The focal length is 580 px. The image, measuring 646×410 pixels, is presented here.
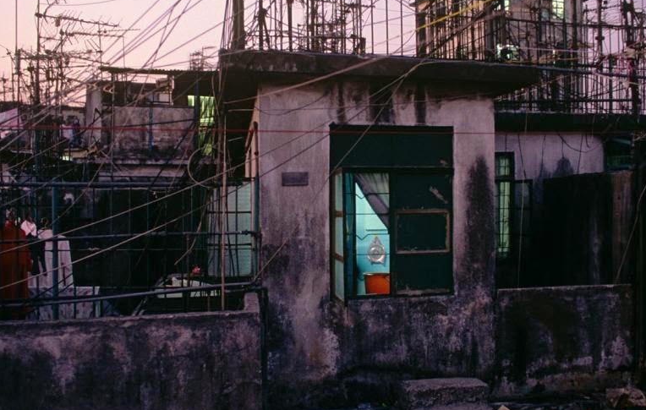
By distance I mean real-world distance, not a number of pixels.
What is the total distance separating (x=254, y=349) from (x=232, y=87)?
157 inches

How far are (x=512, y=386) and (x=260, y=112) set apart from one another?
17.9 ft

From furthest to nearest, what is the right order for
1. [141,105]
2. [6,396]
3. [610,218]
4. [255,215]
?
[141,105] → [610,218] → [255,215] → [6,396]

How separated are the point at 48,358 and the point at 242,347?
1913 mm

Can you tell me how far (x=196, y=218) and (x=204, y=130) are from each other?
4883 millimetres

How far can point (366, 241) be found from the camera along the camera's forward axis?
8.19m

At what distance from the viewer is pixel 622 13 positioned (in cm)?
1328

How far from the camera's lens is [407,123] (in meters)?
8.34

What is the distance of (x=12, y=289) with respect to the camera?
26.4 feet

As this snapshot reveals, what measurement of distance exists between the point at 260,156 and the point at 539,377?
5294 millimetres

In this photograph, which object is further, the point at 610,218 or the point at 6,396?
the point at 610,218

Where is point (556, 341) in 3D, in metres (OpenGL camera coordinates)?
(3.55, -2.06, -8.60)

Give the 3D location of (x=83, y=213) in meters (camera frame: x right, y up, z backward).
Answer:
(-7.66, -0.27, -19.05)

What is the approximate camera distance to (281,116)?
26.4ft

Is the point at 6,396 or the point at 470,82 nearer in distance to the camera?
the point at 6,396

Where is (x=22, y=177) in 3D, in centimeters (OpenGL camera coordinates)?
(-739, 66, -1474)

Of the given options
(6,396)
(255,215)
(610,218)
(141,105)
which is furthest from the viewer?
(141,105)

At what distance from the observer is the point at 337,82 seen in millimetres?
8168

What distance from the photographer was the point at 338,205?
8.13 meters

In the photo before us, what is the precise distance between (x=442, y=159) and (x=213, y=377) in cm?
445

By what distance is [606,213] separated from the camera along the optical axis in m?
9.69

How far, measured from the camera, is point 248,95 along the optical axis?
29.3 ft
